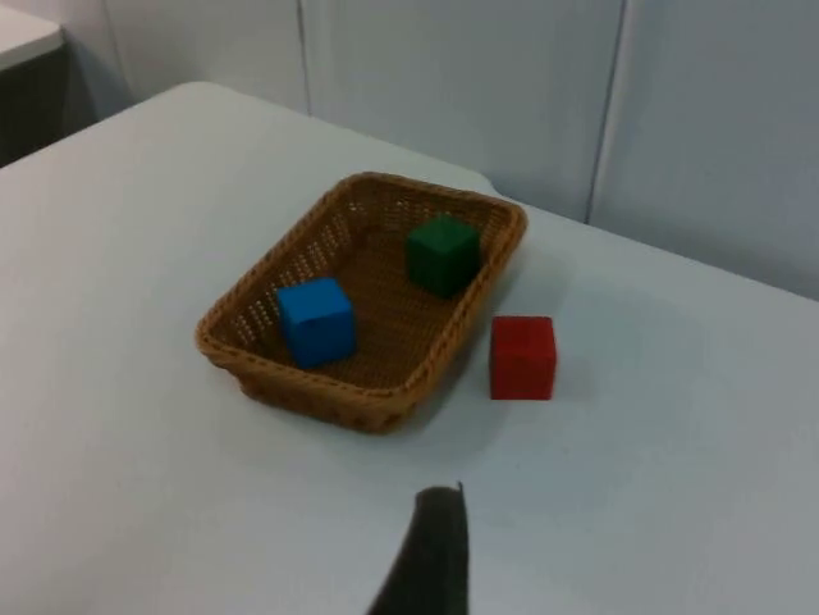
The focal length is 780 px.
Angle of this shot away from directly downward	50 deg
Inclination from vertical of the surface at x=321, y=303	89 deg
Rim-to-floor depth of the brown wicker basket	5.6 cm
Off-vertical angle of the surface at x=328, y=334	1 deg
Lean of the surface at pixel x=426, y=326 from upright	89 deg
